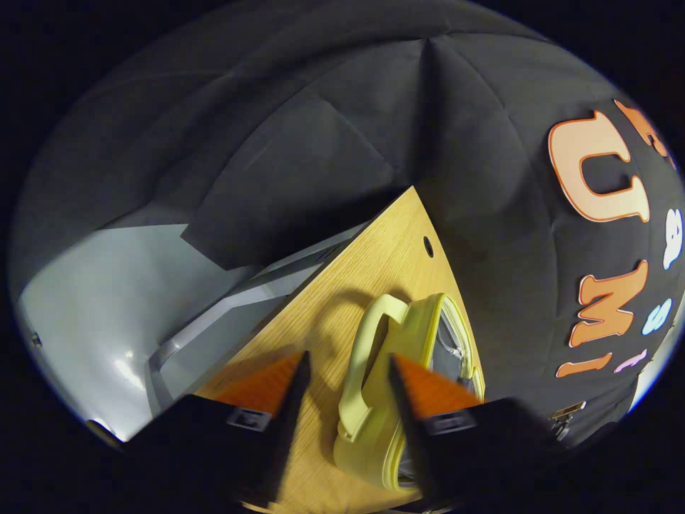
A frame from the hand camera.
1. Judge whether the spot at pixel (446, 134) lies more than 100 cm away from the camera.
No.
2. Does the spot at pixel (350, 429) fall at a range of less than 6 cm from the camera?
No.
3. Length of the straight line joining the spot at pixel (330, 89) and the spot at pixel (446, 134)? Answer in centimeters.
31.8 cm.
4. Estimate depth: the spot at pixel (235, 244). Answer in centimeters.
85.8 cm.
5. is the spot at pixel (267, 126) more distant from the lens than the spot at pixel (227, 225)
No.
